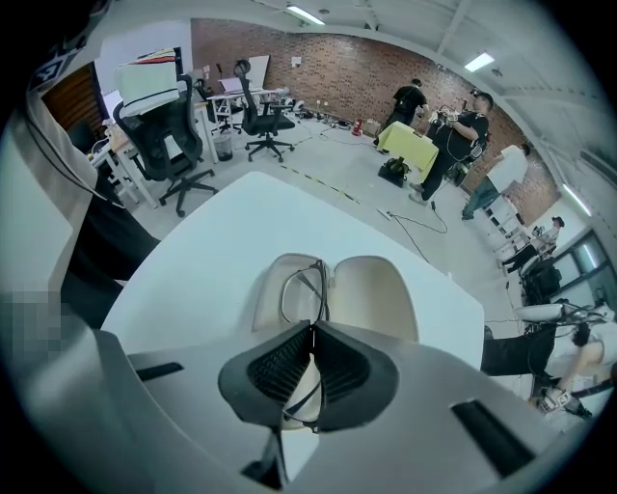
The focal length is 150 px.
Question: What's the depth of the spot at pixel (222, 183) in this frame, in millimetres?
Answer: about 1319 millimetres

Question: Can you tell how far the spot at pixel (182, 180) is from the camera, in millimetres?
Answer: about 1051 millimetres

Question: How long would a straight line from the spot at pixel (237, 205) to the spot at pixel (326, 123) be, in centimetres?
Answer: about 407.9 centimetres

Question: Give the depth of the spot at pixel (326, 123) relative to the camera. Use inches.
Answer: about 115.0 inches

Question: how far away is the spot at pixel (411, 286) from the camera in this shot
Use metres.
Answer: about 0.197 metres

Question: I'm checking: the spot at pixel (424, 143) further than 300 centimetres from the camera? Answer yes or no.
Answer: no

